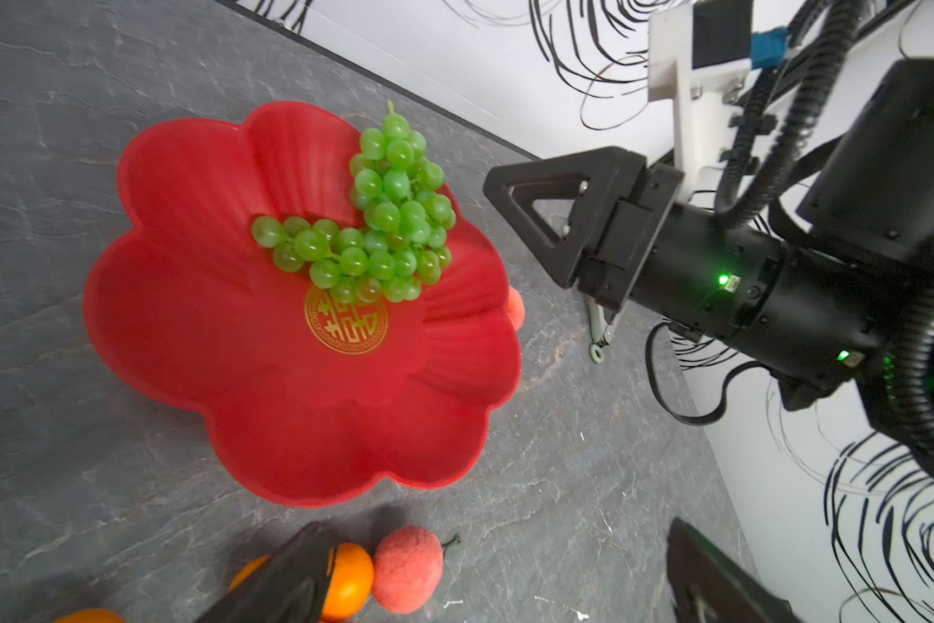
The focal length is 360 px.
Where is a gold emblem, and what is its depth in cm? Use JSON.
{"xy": [349, 328], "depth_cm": 26.7}
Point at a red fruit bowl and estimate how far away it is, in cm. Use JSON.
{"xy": [338, 398], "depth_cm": 24.4}
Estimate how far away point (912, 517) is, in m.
0.49
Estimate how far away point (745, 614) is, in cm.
6.5
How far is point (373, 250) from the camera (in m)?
0.26
